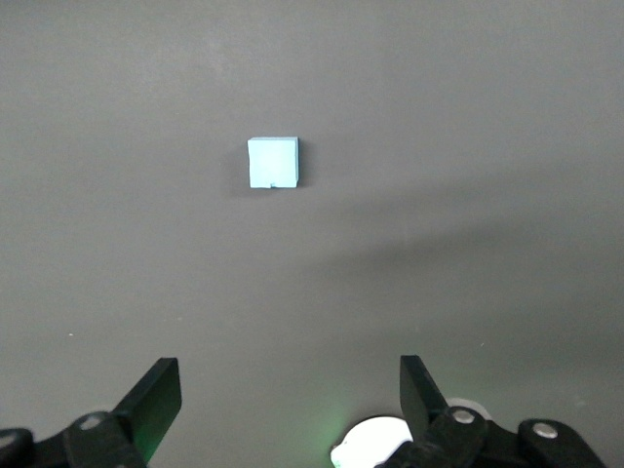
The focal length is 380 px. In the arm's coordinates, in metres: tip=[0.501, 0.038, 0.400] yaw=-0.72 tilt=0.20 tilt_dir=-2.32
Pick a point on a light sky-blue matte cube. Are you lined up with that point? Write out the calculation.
Light sky-blue matte cube: pixel (274, 155)
Spot straight below the gripper: (308, 200)
Offset right in the image ≈ -0.041 m
Offset up in the image ≈ 0.071 m
Image right, in the arm's axes = (cos(yaw), sin(yaw)) = (cos(-0.72), sin(-0.72)) = (0.752, -0.659)
Image up, in the arm's axes = (-sin(yaw), cos(yaw)) = (0.659, 0.752)
Move = offset right × image right + offset up × image up = -0.041 × (0.752, -0.659) + 0.071 × (0.659, 0.752) = (0.016, 0.080) m
New position = tip + move = (0.501, 0.038) + (0.016, 0.080) = (0.517, 0.118) m
Length of the move = √(0.016² + 0.080²) = 0.082 m
Lined up (within 0.02 m)? 0.082 ≥ 0.02, so no
